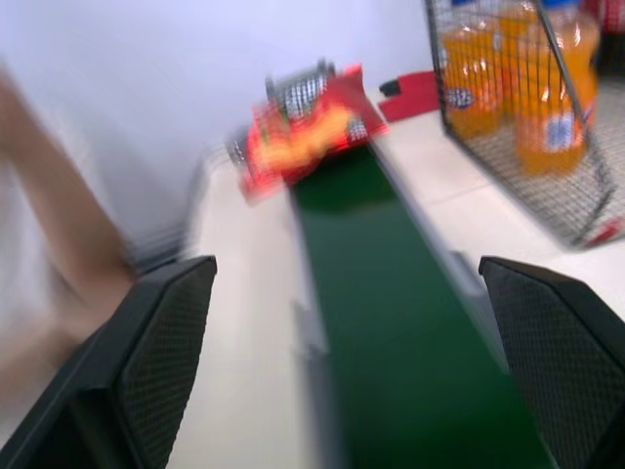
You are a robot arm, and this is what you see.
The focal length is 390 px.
[INFO] pixel [310, 274] / pixel [538, 312] distance (meters): 0.184
[INFO] pixel [574, 23] / pixel [364, 157] distance (meters): 0.188
[INFO] pixel [528, 235] / pixel [556, 405] distance (meters): 0.276
[INFO] camera distance pixel [528, 235] minus pixel [310, 274] (meters): 0.058
[INFO] pixel [574, 23] depth (meters): 0.292
[INFO] closer to viewer pixel [364, 157] vs pixel [538, 312]: pixel [538, 312]
[INFO] pixel [577, 233] vs pixel [556, 405] farther: pixel [577, 233]
